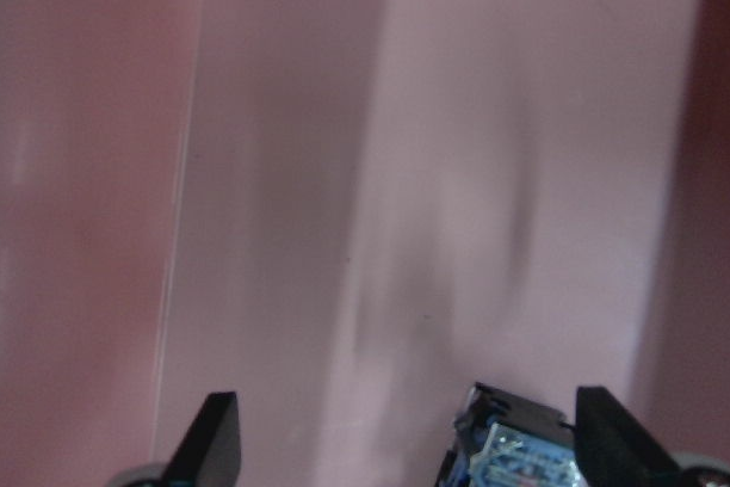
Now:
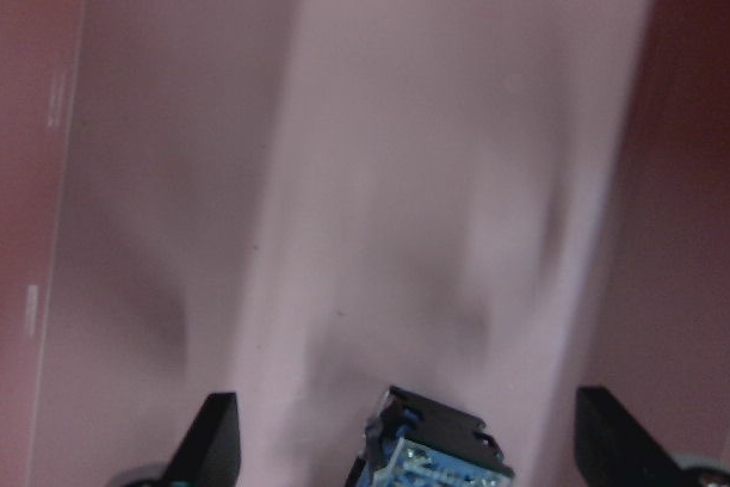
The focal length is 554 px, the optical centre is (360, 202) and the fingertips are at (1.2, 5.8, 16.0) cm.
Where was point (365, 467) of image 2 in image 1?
[459, 456]
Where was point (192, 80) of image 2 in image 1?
[289, 111]
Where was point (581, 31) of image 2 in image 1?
[634, 47]
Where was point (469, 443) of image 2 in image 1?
[555, 430]
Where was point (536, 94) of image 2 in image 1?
[596, 107]
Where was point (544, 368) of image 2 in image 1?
[618, 362]
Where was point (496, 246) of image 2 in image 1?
[568, 248]
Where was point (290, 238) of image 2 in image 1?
[379, 249]
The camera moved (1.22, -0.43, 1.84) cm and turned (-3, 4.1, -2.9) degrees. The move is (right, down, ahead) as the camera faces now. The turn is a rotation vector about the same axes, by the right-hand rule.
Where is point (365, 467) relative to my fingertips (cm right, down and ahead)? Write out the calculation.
Same point in image 1: (459, 456)
Lens distortion: small
With the camera's turn undone = (459, 456) rotated by (3, -4.1, 2.9) degrees = (405, 423)
Shift in y = 423 - 467 = -44 px
Pixels from centre = 423 - 202 = 221 px
Depth = (focal length * move down - pixels from centre * move ahead) / shift = (554 * (-0.43) - 221 * 1.84) / (-44) = (-238.22 - 406.64) / (-44) = -644.86 / (-44) = 14.7 cm
Right of the camera = (x - centre x) * depth / focal length = (365 - 360) * 14.7 / 554 = 0.1 cm
Down from the camera = (y - centre y) * depth / focal length = (467 - 202) * 14.7 / 554 = 7.0 cm
Offset = (right, down, depth) - fingertips = (0.1, 7.0, 14.7) - (1.2, 5.8, 16.0) = (-1.1, 1.2, -1.3) cm
If I closed now, would that point be between the fingertips? maybe
